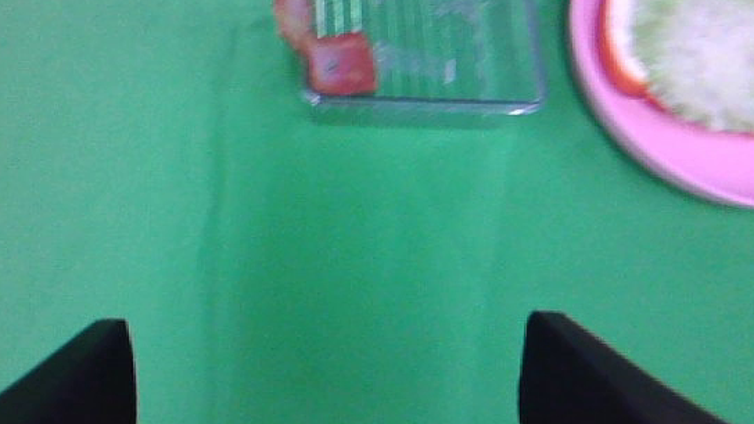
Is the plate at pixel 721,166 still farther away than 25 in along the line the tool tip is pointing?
no
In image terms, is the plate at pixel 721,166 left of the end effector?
no
